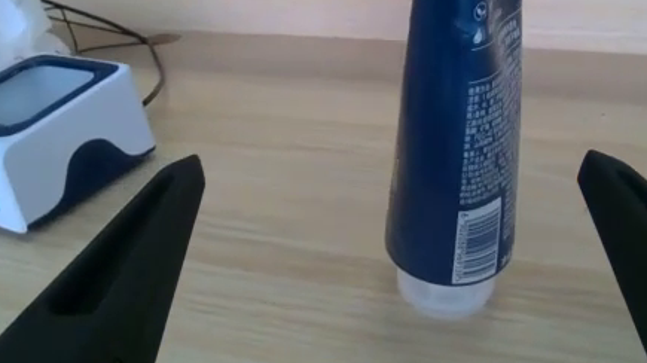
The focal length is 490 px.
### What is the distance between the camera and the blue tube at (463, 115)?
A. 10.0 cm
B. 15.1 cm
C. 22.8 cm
B

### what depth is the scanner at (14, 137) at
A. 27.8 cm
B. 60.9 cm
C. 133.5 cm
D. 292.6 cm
A

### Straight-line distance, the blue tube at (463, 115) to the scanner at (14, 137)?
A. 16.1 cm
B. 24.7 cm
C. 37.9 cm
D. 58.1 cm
B

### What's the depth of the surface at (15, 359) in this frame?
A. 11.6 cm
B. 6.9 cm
B

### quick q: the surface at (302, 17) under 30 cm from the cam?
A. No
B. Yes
A

